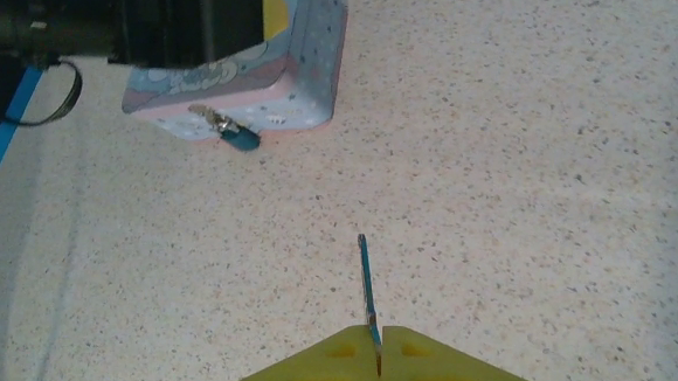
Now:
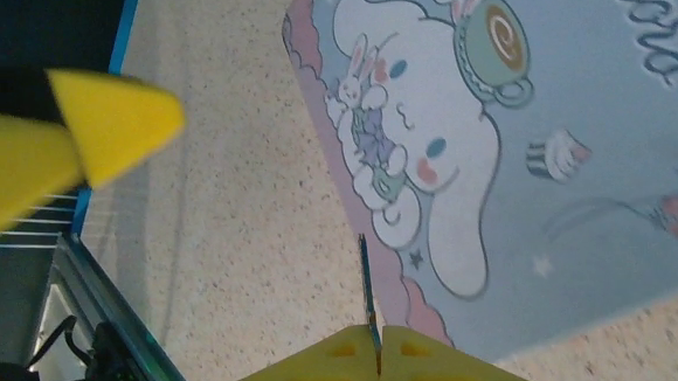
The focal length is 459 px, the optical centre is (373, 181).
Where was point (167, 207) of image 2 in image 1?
[39, 291]
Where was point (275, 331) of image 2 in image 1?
[146, 363]
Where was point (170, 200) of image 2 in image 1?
[42, 284]
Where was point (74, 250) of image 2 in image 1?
out of view
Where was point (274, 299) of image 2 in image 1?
[146, 338]
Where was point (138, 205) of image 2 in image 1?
[2, 297]
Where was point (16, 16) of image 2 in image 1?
out of view
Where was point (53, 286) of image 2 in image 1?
out of view
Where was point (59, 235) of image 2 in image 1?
out of view
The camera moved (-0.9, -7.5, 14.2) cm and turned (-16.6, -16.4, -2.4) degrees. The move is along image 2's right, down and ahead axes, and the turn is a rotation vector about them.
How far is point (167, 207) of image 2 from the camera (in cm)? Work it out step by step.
Match in image 1: (39, 291)
Lens distortion: small
Corrected for the turn = (39, 291) rotated by (16.6, 16.4, 2.4) degrees = (213, 140)
Shift in y = 140 - 207 = -67 px
Pixels from centre = 140 - 181 = -41 px
Depth = (focal length * move down - pixels from centre * move ahead) / shift = (459 * (-7.5) - (-41) * 14.2) / (-67) = (-3442.5 - (-582.2)) / (-67) = -2860.3 / (-67) = 42.7 cm
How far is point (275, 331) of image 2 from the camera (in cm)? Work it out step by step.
Match in image 1: (146, 363)
Lens distortion: small
Corrected for the turn = (146, 363) rotated by (16.6, 16.4, 2.4) degrees = (298, 206)
Shift in y = 206 - 331 = -125 px
Pixels from centre = 206 - 181 = 25 px
Depth = (focal length * move down - pixels from centre * move ahead) / shift = (459 * (-7.5) - 25 * 14.2) / (-125) = (-3442.5 - 355) / (-125) = -3797.5 / (-125) = 30.4 cm
